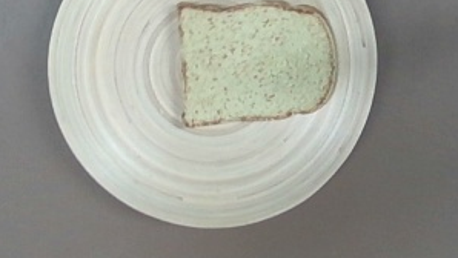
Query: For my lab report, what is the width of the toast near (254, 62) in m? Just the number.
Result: 0.144
